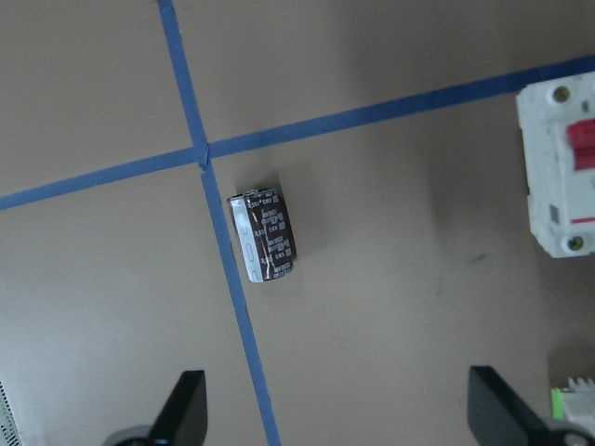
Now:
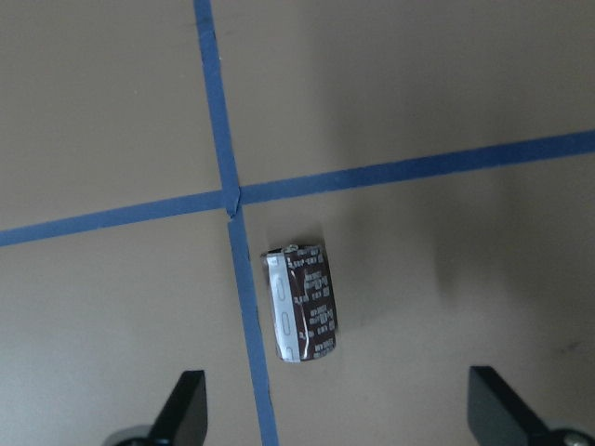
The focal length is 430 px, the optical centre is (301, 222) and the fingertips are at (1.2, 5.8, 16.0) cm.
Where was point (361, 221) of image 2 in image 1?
[308, 166]
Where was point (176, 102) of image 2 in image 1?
[146, 73]
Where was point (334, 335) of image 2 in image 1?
[291, 260]
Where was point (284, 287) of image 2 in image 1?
[245, 224]
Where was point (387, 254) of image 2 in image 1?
[331, 192]
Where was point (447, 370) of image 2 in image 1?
[385, 283]
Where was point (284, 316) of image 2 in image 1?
[248, 247]
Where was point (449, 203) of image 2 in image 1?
[378, 146]
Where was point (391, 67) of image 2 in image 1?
[324, 31]
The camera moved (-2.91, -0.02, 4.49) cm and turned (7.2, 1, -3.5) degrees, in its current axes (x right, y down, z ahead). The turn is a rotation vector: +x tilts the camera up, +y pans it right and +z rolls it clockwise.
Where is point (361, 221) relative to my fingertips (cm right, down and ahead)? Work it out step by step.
Same point in image 1: (308, 166)
Lens distortion: small
Without the rotation = (308, 166) rotated by (-7.2, -1, 3.5) degrees = (302, 221)
Disparity in x = 302 - 361 = -59 px
Pixels from centre = 302 - 301 = 1 px
Depth = (focal length * move right - pixels from centre * move ahead) / disparity = (430 * (-2.91) - 1 * 4.49) / (-59) = (-1251.3 - 4.49) / (-59) = -1255.79 / (-59) = 21.3 cm
Right of the camera = (x - centre x) * depth / focal length = (361 - 301) * 21.3 / 430 = 3.0 cm
Down from the camera = (y - centre y) * depth / focal length = (221 - 222) * 21.3 / 430 = 0.0 cm
Offset = (right, down, depth) - fingertips = (3.0, 0.0, 21.3) - (1.2, 5.8, 16.0) = (1.8, -5.8, 5.3) cm
Between the fingers? no
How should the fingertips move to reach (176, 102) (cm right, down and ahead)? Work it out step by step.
Same point in image 1: (146, 73)
Lens distortion: small
Without the rotation = (146, 73) rotated by (-7.2, -1, 3.5) degrees = (151, 122)
Disparity in x = 151 - 176 = -25 px
Pixels from centre = 151 - 301 = -150 px
Depth = (focal length * move right - pixels from centre * move ahead) / disparity = (430 * (-2.91) - (-150) * 4.49) / (-25) = (-1251.3 - (-673.5)) / (-25) = -577.8 / (-25) = 23.1 cm
Right of the camera = (x - centre x) * depth / focal length = (176 - 301) * 23.1 / 430 = -6.7 cm
Down from the camera = (y - centre y) * depth / focal length = (102 - 222) * 23.1 / 430 = -6.4 cm
Offset = (right, down, depth) - fingertips = (-6.7, -6.4, 23.1) - (1.2, 5.8, 16.0) = (-7.9, -12.2, 7.1) cm
Between the fingers? no
